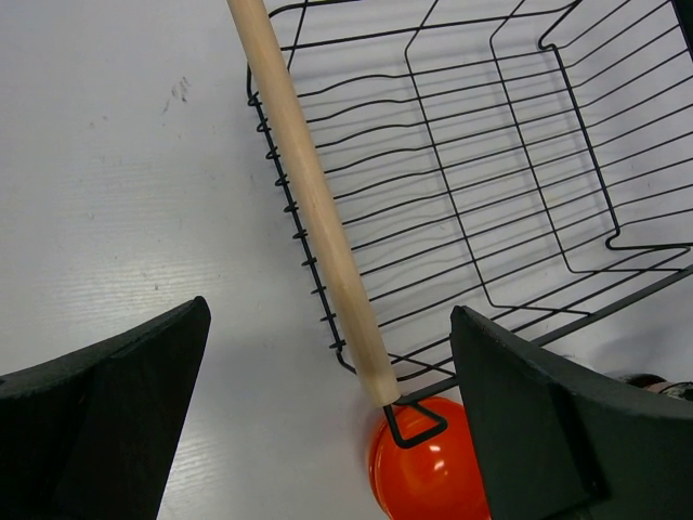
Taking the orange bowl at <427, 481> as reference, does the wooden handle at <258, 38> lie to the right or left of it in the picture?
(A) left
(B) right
A
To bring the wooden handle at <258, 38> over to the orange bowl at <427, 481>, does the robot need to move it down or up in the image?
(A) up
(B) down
B
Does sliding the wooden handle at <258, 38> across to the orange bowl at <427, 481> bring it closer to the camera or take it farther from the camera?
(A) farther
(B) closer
A
